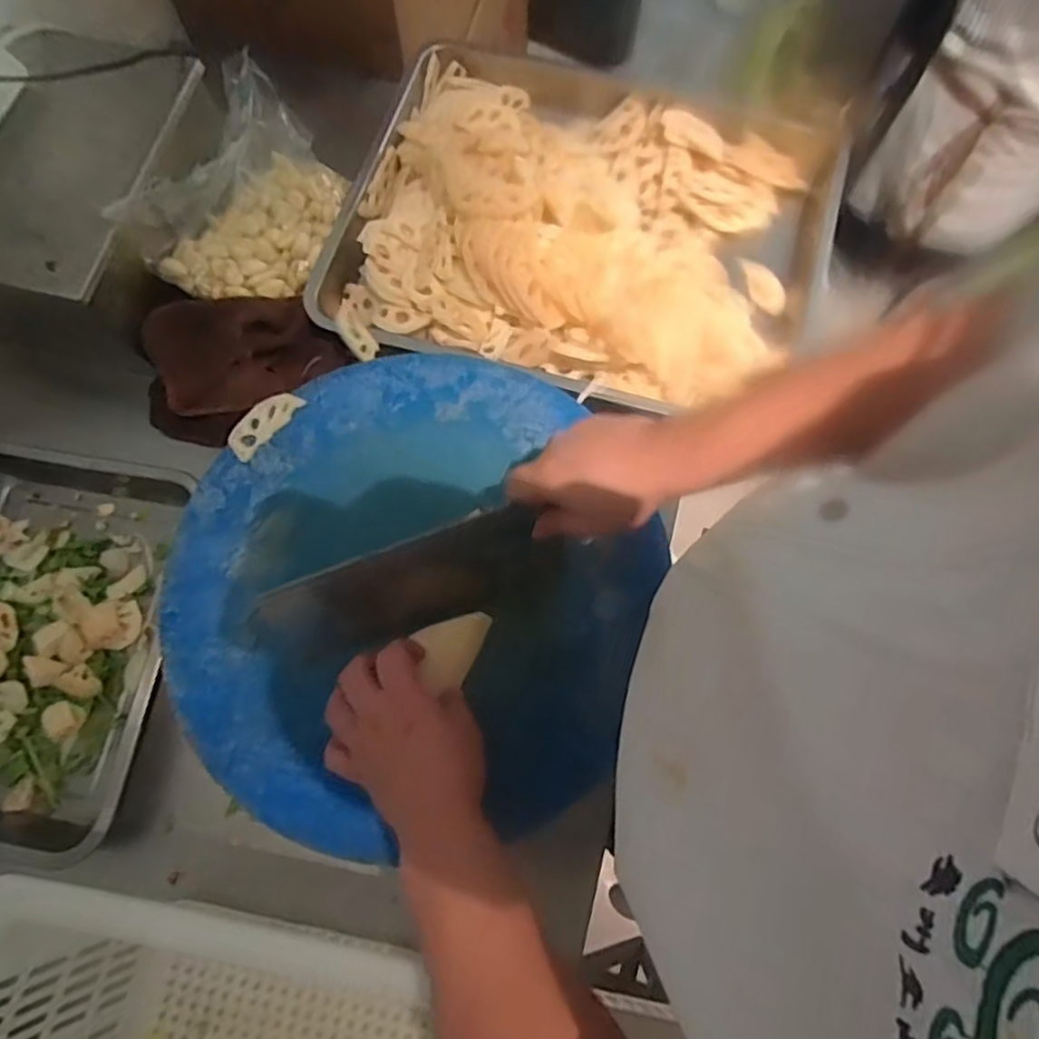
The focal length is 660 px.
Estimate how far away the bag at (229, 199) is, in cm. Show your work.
Opposite edges: (295, 114), (159, 278)
True span ≈ 20.5 cm
Span in the image = √((295 − 159)² + (278 − 114)²) = 213 px
Distance from the camera = focal length × true span ÷ span in the image = 660 × 20.5 ÷ 213 = 63.5 cm
